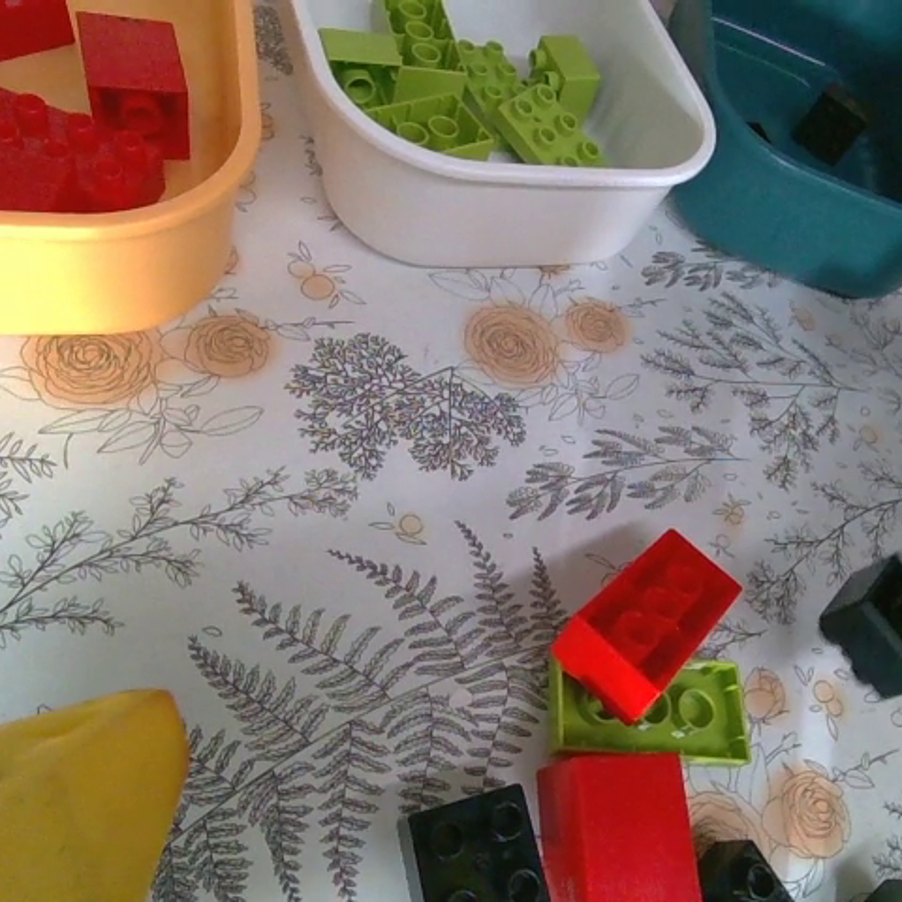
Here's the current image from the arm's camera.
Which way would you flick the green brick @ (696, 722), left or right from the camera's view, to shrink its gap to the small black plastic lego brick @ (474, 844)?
left
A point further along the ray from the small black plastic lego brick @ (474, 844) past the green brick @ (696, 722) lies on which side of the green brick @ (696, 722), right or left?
right
